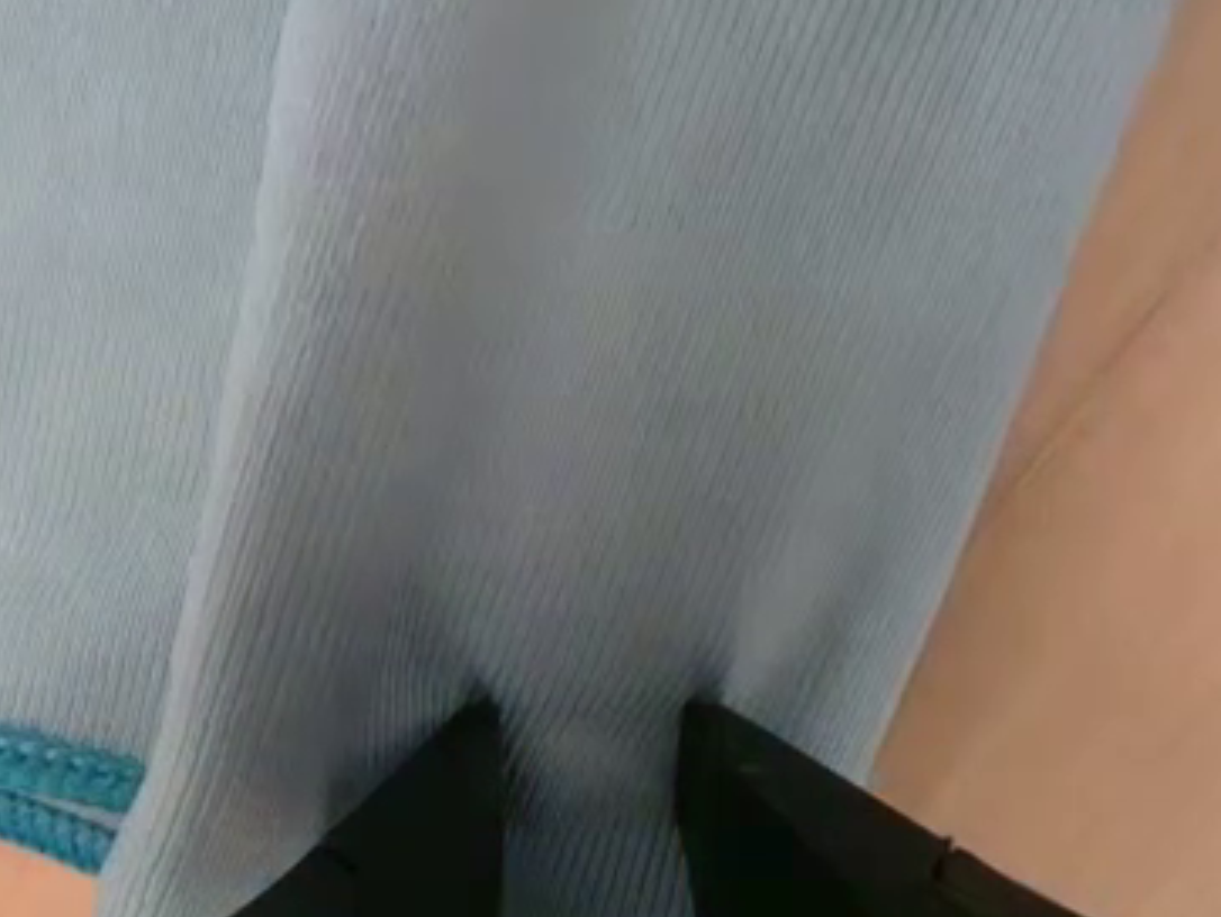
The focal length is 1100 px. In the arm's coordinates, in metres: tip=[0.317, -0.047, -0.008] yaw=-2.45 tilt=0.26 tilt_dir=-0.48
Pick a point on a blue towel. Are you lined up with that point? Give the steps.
Blue towel: at (568, 692)
Going straight down, the gripper lands at: (579, 771)
Error right in the image ≈ -0.001 m
Error up in the image ≈ 0.008 m
Image right, in the arm's axes = (cos(yaw), sin(yaw)) = (cos(-2.45), sin(-2.45)) = (-0.770, -0.638)
Image up, in the arm's axes = (-sin(yaw), cos(yaw)) = (0.638, -0.770)
Move = error right × image right + error up × image up = -0.001 × (-0.770, -0.638) + 0.008 × (0.638, -0.770) = (0.006, -0.006) m
Target = tip + move = (0.317, -0.047) + (0.006, -0.006) = (0.323, -0.053) m
Distance to move = √(0.006² + (-0.006)²) = 0.008 m
Lined up (within 0.02 m)? 0.008 < 0.02, so yes
